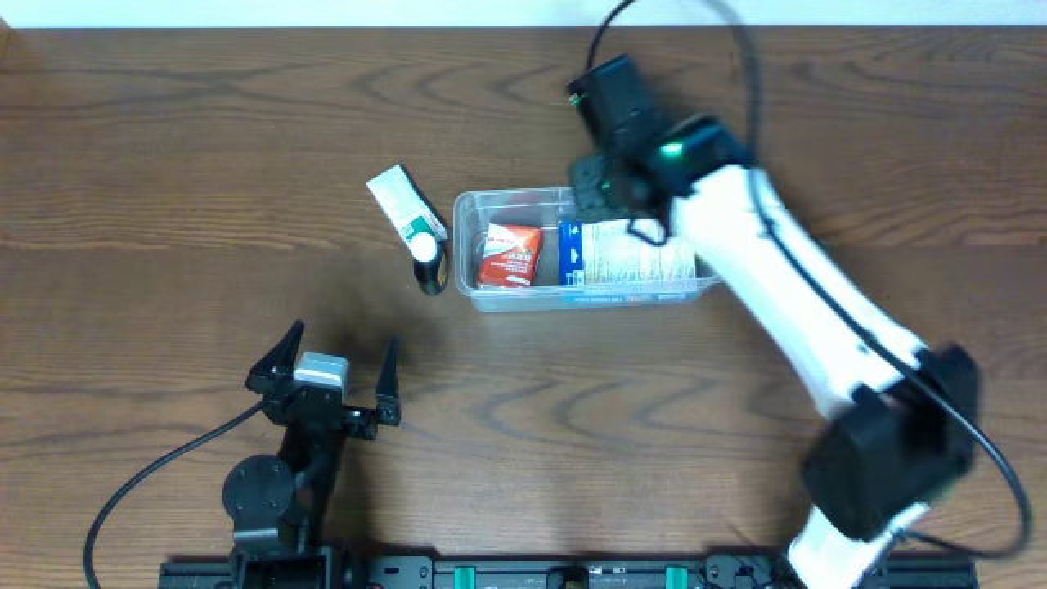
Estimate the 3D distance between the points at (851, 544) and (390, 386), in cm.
41.2
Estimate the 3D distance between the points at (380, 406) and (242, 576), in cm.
18.6
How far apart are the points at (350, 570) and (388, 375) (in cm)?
18.6
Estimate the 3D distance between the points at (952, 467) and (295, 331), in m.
0.573
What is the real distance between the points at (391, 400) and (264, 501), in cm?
15.2
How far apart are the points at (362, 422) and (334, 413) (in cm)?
2.9
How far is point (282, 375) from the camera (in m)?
0.749
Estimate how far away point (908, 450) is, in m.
0.476
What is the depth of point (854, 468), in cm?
44.4
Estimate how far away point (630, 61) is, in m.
0.587
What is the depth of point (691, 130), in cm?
54.8
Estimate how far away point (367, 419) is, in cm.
69.1
